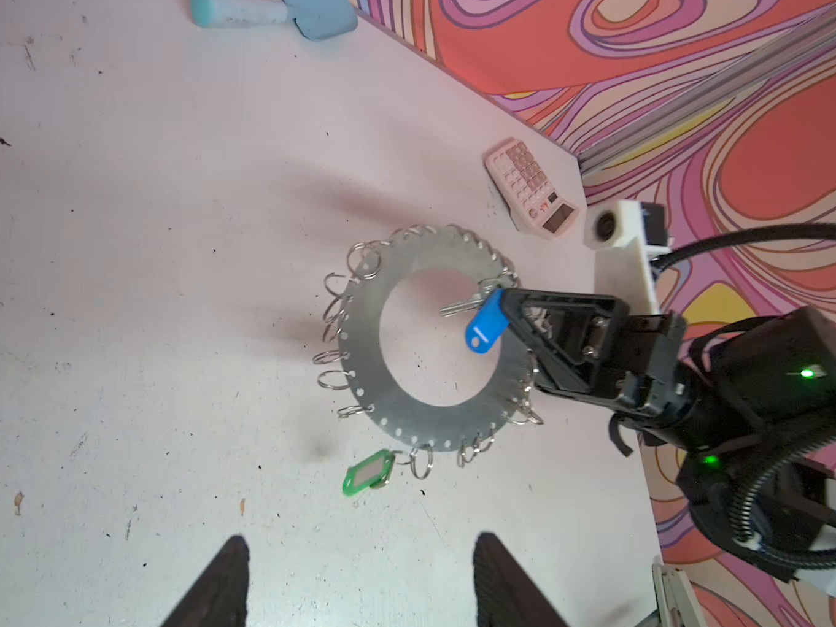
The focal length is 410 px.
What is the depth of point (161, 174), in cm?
30.3
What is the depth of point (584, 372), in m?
0.276
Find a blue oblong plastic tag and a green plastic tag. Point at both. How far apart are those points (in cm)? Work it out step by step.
Blue oblong plastic tag: at (485, 324), depth ~ 28.3 cm
Green plastic tag: at (368, 472), depth ~ 31.9 cm
Difference across the image ~ 13.3 cm
Depth difference = 31.9 - 28.3 = 3.6 cm
Straight-line distance = sqrt(difference across the image**2 + depth difference**2) = sqrt(13.3**2 + 3.6**2) = 13.8 cm
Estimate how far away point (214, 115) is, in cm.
34.1
